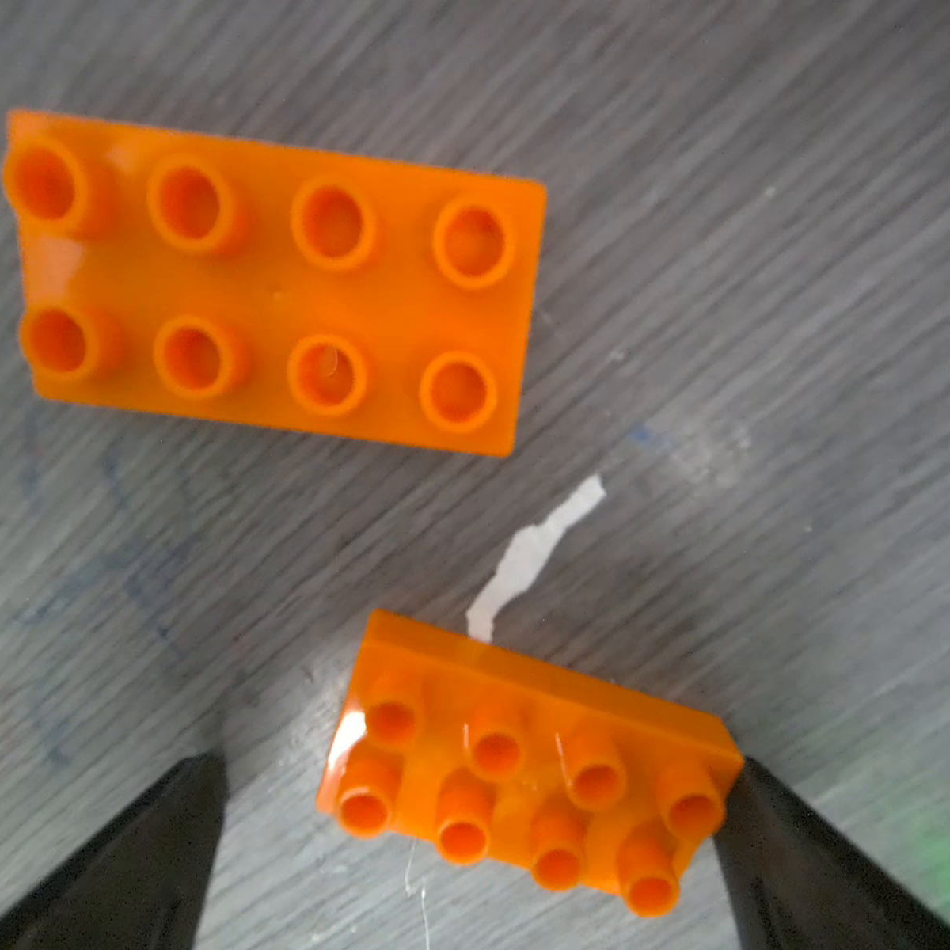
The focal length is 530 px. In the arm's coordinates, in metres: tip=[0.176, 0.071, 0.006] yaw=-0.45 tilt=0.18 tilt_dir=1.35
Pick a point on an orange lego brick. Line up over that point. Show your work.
Orange lego brick: pixel (533, 774)
Going straight down, the gripper lands at: (487, 781)
Offset right in the image ≈ 0.008 m
Offset up in the image ≈ 0.012 m
Image right, in the arm's axes = (cos(yaw), sin(yaw)) = (cos(-0.45), sin(-0.45)) = (0.900, -0.435)
Image up, in the arm's axes = (-sin(yaw), cos(yaw)) = (0.435, 0.900)
Move = offset right × image right + offset up × image up = 0.008 × (0.900, -0.435) + 0.012 × (0.435, 0.900) = (0.012, 0.007) m
New position = tip + move = (0.176, 0.071) + (0.012, 0.007) = (0.188, 0.078) m
Distance to move = √(0.012² + 0.007²) = 0.014 m
Lined up to begin with (within 0.02 m)? 0.014 < 0.02, so yes
